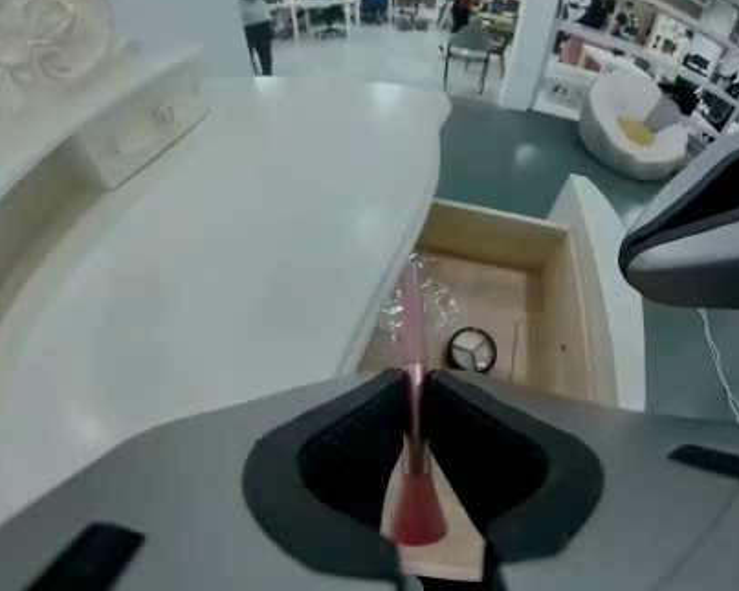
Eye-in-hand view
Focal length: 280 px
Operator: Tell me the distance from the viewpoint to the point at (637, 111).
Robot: In this image, the depth of the point at (637, 111) is roughly 1149 mm.
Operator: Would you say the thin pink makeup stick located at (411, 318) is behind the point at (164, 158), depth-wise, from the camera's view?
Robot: no
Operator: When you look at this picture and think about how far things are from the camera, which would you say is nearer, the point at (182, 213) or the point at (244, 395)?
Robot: The nearer to the camera, of the point at (182, 213) and the point at (244, 395), is the point at (244, 395).
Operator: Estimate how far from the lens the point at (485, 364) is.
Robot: From the lens, the point at (485, 364) is about 257 mm away.
